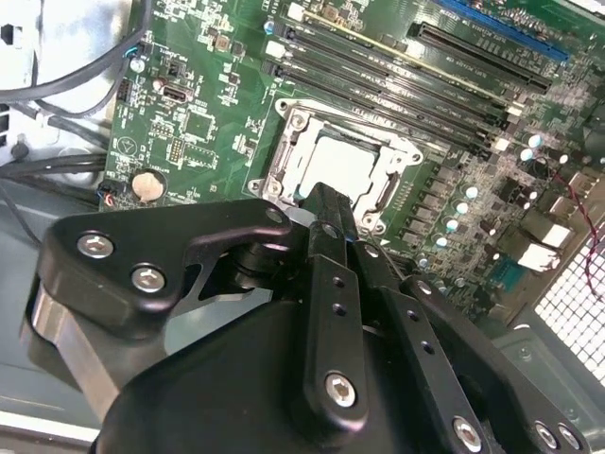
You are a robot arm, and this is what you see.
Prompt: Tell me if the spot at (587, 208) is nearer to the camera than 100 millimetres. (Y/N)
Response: N

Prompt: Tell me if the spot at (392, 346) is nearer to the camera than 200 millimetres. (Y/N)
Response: Y

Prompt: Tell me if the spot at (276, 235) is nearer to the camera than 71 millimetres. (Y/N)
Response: N

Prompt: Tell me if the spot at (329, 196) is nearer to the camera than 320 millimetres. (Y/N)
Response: Y

